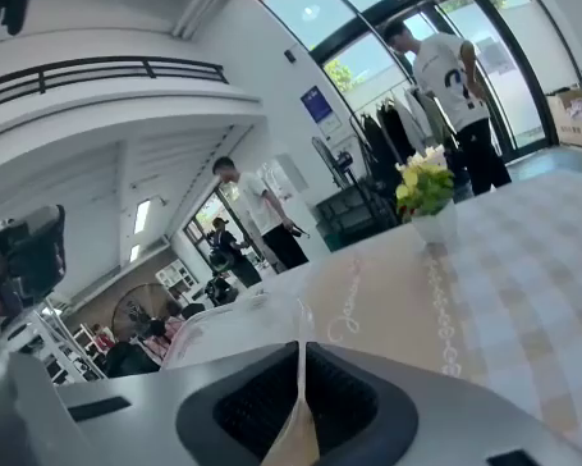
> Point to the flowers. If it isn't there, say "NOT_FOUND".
x=425, y=187
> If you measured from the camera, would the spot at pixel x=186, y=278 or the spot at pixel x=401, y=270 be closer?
The spot at pixel x=401, y=270
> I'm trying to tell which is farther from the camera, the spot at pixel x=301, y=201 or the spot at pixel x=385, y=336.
The spot at pixel x=301, y=201
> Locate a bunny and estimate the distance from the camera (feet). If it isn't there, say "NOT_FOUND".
NOT_FOUND
